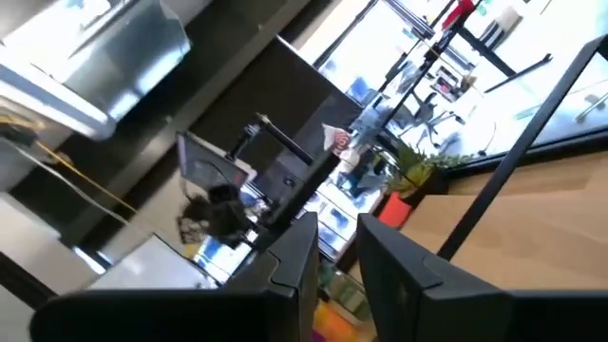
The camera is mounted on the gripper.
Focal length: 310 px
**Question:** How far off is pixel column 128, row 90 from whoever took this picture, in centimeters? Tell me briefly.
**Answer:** 210 centimetres, roughly.

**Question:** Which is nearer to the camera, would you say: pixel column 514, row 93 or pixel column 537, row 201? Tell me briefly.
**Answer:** pixel column 537, row 201

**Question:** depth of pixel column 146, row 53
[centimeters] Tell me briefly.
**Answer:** Somewhere near 203 centimetres.

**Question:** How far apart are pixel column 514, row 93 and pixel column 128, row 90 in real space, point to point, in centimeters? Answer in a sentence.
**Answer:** That's roughly 309 centimetres.

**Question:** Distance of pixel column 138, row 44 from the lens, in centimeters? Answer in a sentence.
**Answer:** The camera is 191 centimetres from pixel column 138, row 44.

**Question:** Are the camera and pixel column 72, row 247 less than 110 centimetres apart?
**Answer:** No.

